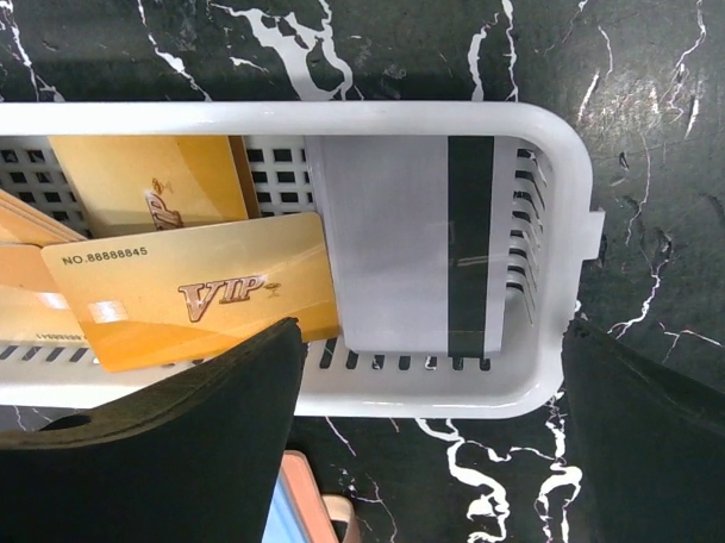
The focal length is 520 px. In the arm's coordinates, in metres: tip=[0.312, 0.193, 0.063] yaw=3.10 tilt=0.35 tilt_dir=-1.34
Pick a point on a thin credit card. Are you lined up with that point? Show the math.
Thin credit card: at (175, 292)
Going straight down, the gripper lands at: (438, 282)
Offset right in the picture: about -0.089 m
Offset up in the picture: about -0.005 m
Picture right, in the arm's axes = (cos(yaw), sin(yaw)) = (cos(3.10), sin(3.10)) = (-0.999, 0.042)
Picture up, in the arm's axes = (-sin(yaw), cos(yaw)) = (-0.042, -0.999)
Move = offset right * picture right + offset up * picture up = -0.089 * (-0.999, 0.042) + (-0.005) * (-0.042, -0.999) = (0.089, 0.001) m
Target = tip + move = (0.312, 0.193) + (0.089, 0.001) = (0.401, 0.194) m
Length of the move = sqrt(0.089^2 + 0.001^2) = 0.089 m
Lined up (within 0.02 m)? 0.089 >= 0.02, so no
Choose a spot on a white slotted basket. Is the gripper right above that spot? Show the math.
White slotted basket: at (397, 387)
Going straight down, the gripper lands at: (438, 282)
Offset right in the picture: about -0.014 m
Offset up in the picture: about -0.036 m
Picture right, in the arm's axes = (cos(yaw), sin(yaw)) = (cos(3.10), sin(3.10)) = (-0.999, 0.042)
Picture up, in the arm's axes = (-sin(yaw), cos(yaw)) = (-0.042, -0.999)
Move = offset right * picture right + offset up * picture up = -0.014 * (-0.999, 0.042) + (-0.036) * (-0.042, -0.999) = (0.015, 0.035) m
Target = tip + move = (0.312, 0.193) + (0.015, 0.035) = (0.327, 0.228) m
Length of the move = sqrt(0.015^2 + 0.035^2) = 0.038 m
Lined up (within 0.02 m)? 0.038 >= 0.02, so no
